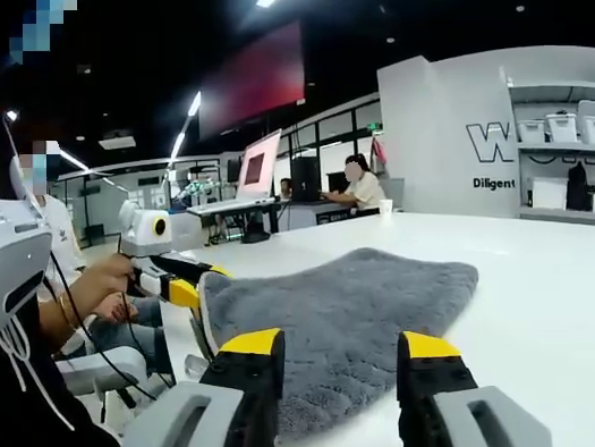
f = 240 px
Which one is deeper in the image, the surface at column 494, row 258 or the surface at column 333, row 328?
The surface at column 494, row 258 is further.

does the surface at column 426, row 182 exceed 440 cm in distance from the camera
nope

From the camera, how far is the surface at column 464, row 330? Roughly is fine.
Depth: 19 cm.

In this image, is the surface at column 163, row 162 over 300 cm away from the camera?
yep

Looking at this photo, what's the depth of the surface at column 246, row 260? Roughly is fine.
Depth: 56 cm.

Compute the depth of the surface at column 272, row 334 in camera coordinates. Roughly is fine.
Its depth is about 10 cm.

What's the 3D distance the surface at column 333, row 328 to the surface at column 494, row 258? Roughly is fine.
I'd say 39 cm.

